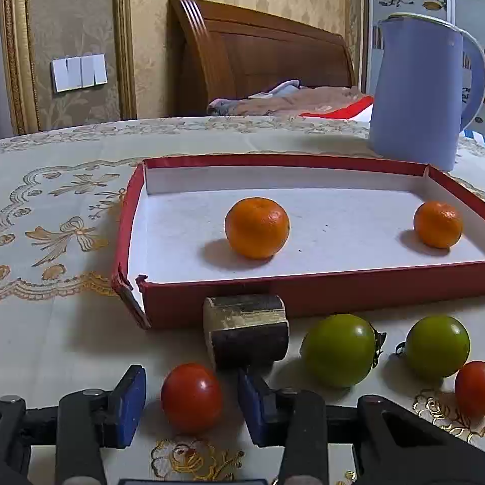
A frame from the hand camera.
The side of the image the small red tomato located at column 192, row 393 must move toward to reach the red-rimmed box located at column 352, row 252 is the right.
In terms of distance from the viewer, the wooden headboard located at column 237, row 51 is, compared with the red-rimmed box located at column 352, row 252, farther.
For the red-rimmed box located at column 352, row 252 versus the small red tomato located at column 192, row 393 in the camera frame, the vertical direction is up.
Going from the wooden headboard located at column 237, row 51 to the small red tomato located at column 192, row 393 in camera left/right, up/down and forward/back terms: 0.174 m to the left, 0.946 m down and 1.133 m back.
